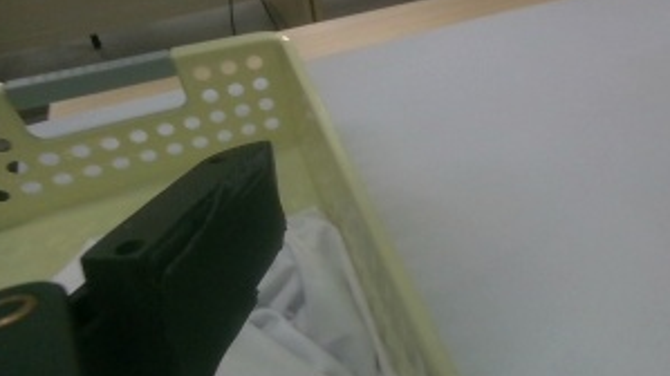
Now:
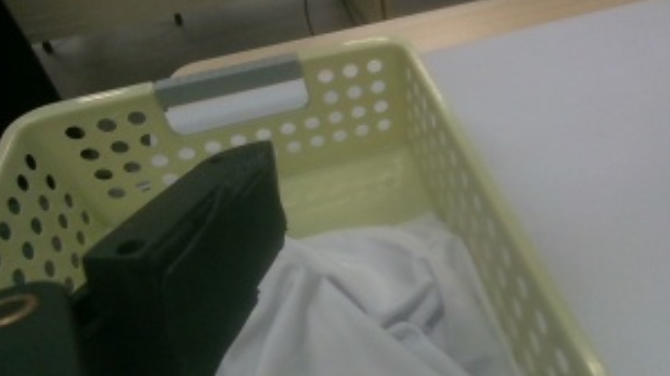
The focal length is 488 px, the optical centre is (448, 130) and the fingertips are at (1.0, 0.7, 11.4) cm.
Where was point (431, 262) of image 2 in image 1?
[294, 248]
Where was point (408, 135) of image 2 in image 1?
[297, 132]
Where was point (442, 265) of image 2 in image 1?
[309, 251]
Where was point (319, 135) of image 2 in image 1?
[201, 135]
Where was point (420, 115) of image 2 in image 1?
[301, 110]
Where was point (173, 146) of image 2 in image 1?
[32, 151]
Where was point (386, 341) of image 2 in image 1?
[248, 329]
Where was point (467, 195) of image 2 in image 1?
[338, 186]
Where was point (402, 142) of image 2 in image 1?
[292, 140]
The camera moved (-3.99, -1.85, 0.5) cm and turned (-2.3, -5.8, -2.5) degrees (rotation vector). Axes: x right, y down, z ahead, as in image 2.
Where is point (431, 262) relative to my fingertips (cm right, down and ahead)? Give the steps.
Match in image 1: (294, 248)
Lens distortion: small
Without the rotation = (294, 248) rotated by (2.3, 5.8, 2.5) degrees = (344, 219)
Parallax in x = 344 − 431 = -87 px
Pixels from centre = 344 − 448 = -104 px
Depth = (focal length × move right − pixels from centre × move ahead) ÷ parallax = (488 × (-3.99) − (-104) × 0.5) ÷ (-87) = (-1947.12 − (-52)) ÷ (-87) = -1895.12 ÷ (-87) = 21.8 cm
Right of the camera = (x − centre x) × depth ÷ focal length = (431 − 448) × 21.8 ÷ 488 = -0.8 cm
Down from the camera = (y − centre y) × depth ÷ focal length = (262 − 130) × 21.8 ÷ 488 = 5.9 cm
From the fingertips = (right, down, depth) − fingertips = (-0.8, 5.9, 21.8) − (1.0, 0.7, 11.4) = (-1.8, 5.2, 10.4) cm
Between the fingers? no
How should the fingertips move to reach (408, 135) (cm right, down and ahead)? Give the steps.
Match in image 1: (297, 132)
Lens distortion: small
Without the rotation = (297, 132) rotated by (2.3, 5.8, 2.5) degrees = (350, 107)
Parallax in x = 350 − 408 = -58 px
Pixels from centre = 350 − 448 = -98 px
Depth = (focal length × move right − pixels from centre × move ahead) ÷ parallax = (488 × (-3.99) − (-98) × 0.5) ÷ (-58) = (-1947.12 − (-49)) ÷ (-58) = -1898.12 ÷ (-58) = 32.7 cm
Right of the camera = (x − centre x) × depth ÷ focal length = (408 − 448) × 32.7 ÷ 488 = -2.7 cm
Down from the camera = (y − centre y) × depth ÷ focal length = (135 − 130) × 32.7 ÷ 488 = 0.3 cm
From the fingertips = (right, down, depth) − fingertips = (-2.7, 0.3, 32.7) − (1.0, 0.7, 11.4) = (-3.7, -0.4, 21.3) cm
Between the fingers? no
